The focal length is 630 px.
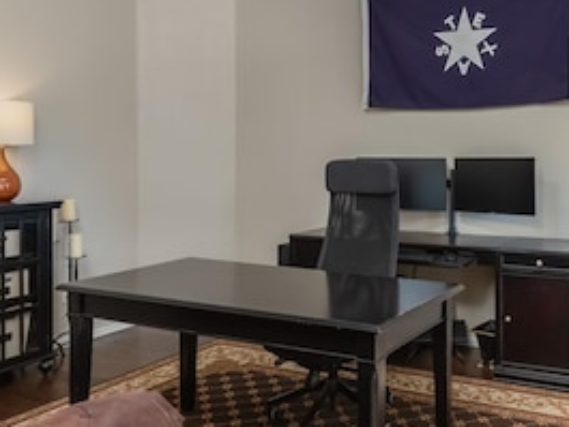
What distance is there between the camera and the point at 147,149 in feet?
17.1

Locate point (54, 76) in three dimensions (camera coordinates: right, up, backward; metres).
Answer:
(-1.46, 0.94, -4.64)

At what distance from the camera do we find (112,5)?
16.2 ft

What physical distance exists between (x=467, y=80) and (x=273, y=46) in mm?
1677

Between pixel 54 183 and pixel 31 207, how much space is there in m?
0.63

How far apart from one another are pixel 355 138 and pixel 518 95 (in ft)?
4.20

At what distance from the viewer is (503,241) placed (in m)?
3.69

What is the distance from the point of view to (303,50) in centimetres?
484

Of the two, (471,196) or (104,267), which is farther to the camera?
(104,267)

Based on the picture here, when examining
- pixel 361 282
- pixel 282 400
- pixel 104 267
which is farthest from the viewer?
pixel 104 267

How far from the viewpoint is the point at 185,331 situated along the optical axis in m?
2.67

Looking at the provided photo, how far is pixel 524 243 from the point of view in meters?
3.57

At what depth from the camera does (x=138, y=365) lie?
4274 mm

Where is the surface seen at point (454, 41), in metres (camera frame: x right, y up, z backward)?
(1.13, 1.15, -4.01)

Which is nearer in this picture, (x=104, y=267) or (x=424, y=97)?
(x=424, y=97)

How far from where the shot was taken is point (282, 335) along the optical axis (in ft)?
7.85

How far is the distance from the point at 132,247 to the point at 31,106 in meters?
1.40

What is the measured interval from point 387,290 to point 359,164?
88cm

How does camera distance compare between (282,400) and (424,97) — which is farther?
(424,97)

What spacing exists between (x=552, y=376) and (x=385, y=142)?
195 cm

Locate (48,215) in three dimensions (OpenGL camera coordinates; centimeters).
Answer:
(-132, 1, -421)

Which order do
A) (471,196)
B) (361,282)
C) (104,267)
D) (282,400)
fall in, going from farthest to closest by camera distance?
1. (104,267)
2. (471,196)
3. (282,400)
4. (361,282)

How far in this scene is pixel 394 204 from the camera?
3.14 m
